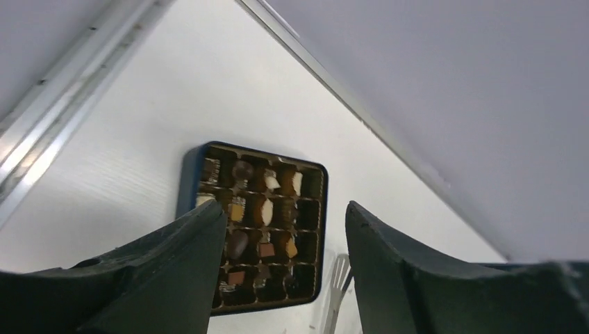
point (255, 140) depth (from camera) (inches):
17
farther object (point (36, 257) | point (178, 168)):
point (178, 168)
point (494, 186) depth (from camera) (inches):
26
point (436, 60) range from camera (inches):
17
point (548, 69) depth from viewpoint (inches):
15
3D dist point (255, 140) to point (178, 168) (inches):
4
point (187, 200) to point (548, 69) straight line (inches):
18
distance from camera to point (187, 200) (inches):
12
